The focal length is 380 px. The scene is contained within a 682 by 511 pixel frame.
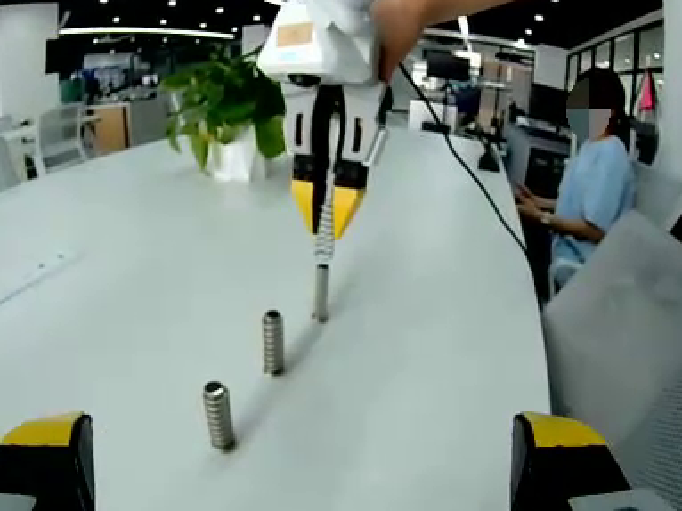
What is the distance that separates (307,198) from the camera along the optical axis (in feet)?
1.013

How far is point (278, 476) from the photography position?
0.206m

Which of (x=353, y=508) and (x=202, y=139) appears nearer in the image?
(x=353, y=508)

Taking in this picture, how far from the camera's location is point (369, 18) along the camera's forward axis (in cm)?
19.6

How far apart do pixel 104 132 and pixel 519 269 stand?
499.7cm

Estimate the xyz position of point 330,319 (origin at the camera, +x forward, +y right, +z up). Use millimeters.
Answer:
(364, -10, -62)

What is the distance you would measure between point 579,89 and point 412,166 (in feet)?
2.132

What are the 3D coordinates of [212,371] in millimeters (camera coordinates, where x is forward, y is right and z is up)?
(283, -102, -94)

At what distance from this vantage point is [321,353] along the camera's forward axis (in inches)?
12.53

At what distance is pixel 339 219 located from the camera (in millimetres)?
304

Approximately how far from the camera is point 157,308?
13.71 inches

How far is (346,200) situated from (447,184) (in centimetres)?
65.0

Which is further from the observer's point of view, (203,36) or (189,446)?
(203,36)

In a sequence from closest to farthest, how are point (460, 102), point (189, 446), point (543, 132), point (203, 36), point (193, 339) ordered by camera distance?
1. point (189, 446)
2. point (193, 339)
3. point (543, 132)
4. point (460, 102)
5. point (203, 36)

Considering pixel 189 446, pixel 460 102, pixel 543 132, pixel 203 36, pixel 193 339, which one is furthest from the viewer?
pixel 203 36

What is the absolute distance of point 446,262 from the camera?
498 mm

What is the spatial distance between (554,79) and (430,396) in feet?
22.195

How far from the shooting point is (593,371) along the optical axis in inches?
11.32

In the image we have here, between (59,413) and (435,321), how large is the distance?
35.3cm

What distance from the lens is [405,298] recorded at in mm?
410

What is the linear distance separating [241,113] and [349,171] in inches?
17.28

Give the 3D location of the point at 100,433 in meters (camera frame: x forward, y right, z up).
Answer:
(0.205, -0.165, -0.127)

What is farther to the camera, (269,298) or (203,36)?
(203,36)
